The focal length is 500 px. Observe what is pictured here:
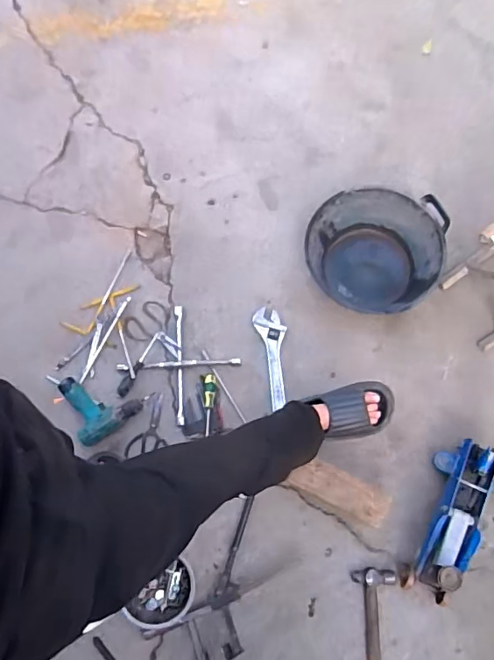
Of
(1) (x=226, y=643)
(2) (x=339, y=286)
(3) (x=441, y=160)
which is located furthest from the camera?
(3) (x=441, y=160)

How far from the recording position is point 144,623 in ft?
3.809

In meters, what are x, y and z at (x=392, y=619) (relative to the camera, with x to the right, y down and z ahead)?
(0.366, 0.725, 1.175)

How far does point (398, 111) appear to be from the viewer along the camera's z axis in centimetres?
169.9

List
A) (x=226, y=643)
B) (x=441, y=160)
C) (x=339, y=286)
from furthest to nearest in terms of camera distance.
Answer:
(x=441, y=160)
(x=339, y=286)
(x=226, y=643)

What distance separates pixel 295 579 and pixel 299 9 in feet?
5.748

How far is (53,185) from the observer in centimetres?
160.8

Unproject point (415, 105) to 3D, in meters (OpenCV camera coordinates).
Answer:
(0.556, -0.725, 1.703)

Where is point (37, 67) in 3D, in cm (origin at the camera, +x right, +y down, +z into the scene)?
(-66.5, -82.7, 172.2)

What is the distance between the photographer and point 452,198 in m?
1.581

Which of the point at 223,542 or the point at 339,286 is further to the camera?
the point at 339,286

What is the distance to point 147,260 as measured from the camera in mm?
1522

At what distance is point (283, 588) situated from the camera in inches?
47.10

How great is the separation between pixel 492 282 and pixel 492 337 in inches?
5.94

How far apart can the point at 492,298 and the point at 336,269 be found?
1.455 ft

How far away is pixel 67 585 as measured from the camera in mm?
440

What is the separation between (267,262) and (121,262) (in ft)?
1.406

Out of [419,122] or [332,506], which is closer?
[332,506]

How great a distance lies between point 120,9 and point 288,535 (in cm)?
171.3

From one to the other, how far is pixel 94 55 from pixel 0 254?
71.6 cm

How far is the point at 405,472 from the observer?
1.276 meters

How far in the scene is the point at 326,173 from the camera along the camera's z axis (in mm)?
1562

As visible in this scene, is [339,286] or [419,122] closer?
[339,286]
